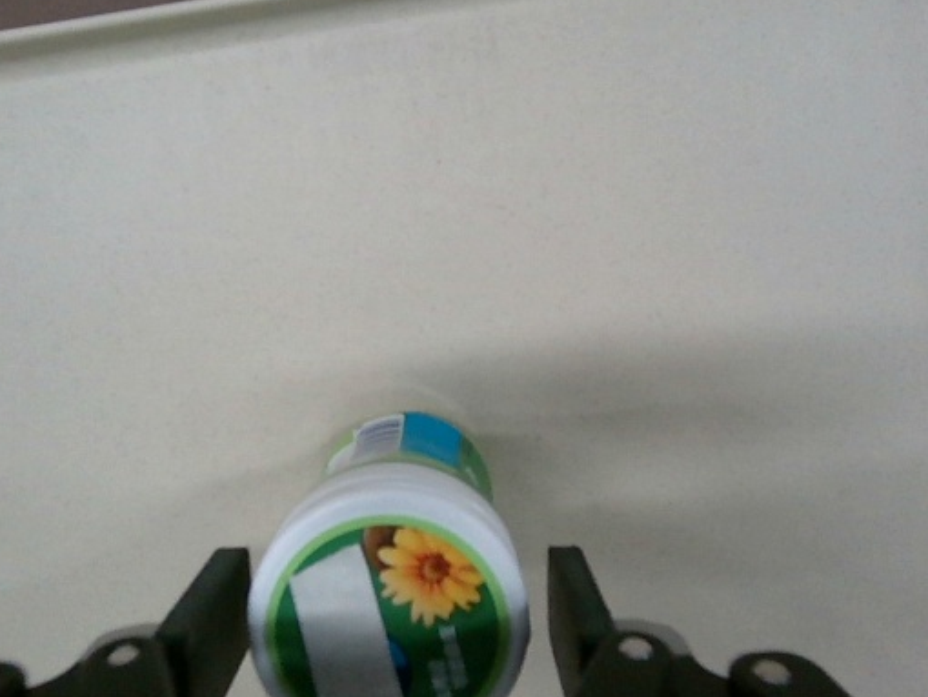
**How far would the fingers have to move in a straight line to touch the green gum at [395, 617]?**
21 mm

